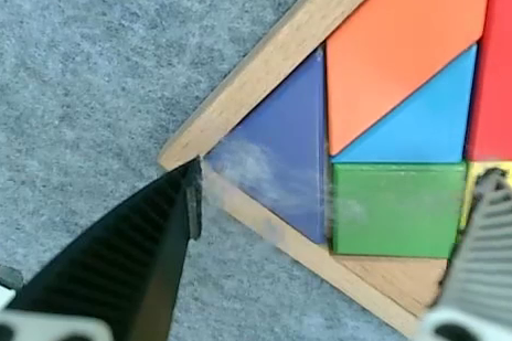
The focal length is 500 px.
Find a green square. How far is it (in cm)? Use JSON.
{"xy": [395, 206], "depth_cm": 14.6}
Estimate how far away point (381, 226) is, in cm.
15.1
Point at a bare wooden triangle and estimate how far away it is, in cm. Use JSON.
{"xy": [406, 279], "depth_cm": 16.2}
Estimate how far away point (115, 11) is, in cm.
13.6
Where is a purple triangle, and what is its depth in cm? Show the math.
Pixel: (285, 151)
Opposite edges: (215, 145), (324, 145)
Apparent size = 324 - 215 = 109 px
Physical size: about 3.1 cm
Distance from the camera = focal length * physical size / apparent size = 500 * 3.1 / 109 = 14.2 cm
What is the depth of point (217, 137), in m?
0.144
